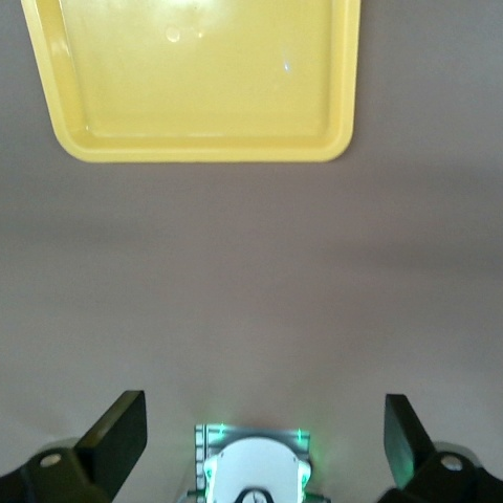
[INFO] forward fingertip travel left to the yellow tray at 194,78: 32 centimeters
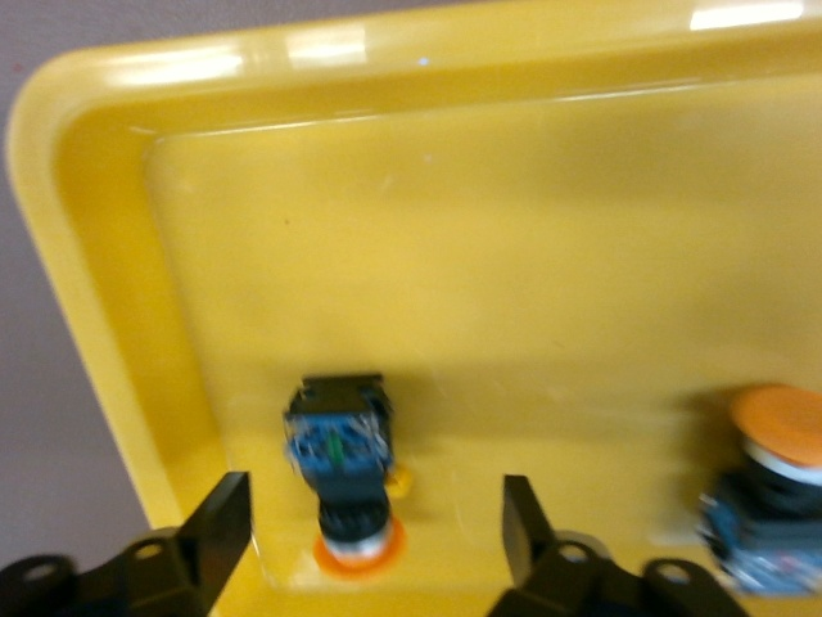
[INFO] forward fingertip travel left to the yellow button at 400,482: 5 centimeters
